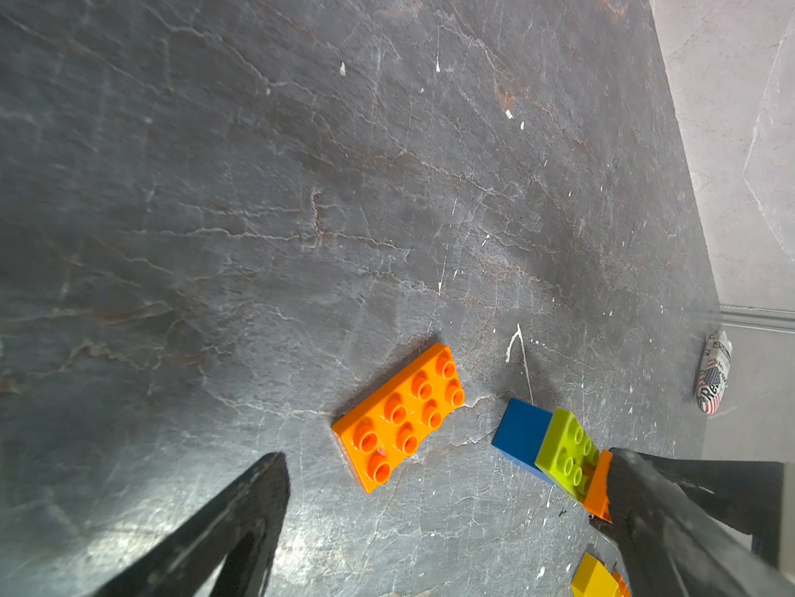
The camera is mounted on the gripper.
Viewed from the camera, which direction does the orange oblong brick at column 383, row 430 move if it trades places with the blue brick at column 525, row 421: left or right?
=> right
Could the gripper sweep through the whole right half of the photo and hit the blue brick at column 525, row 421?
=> yes
